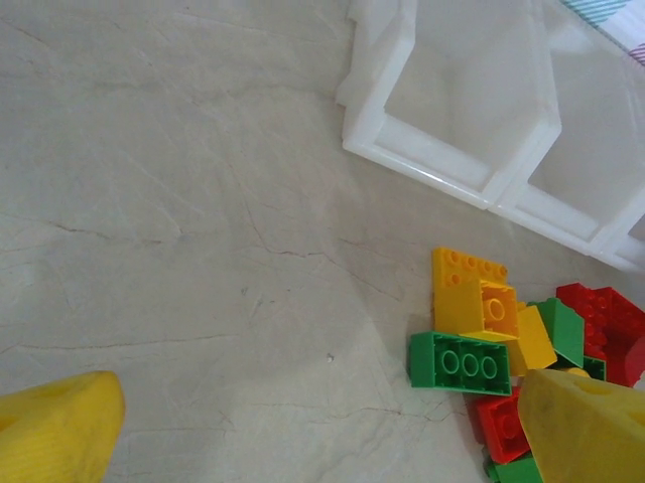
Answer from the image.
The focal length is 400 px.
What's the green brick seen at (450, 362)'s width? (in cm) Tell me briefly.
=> Roughly 3.1 cm.
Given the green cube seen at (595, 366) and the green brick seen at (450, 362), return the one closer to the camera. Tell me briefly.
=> The green brick is nearer the lens.
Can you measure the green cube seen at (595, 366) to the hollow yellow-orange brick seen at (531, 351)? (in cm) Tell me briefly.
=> I'd say 7.8 cm.
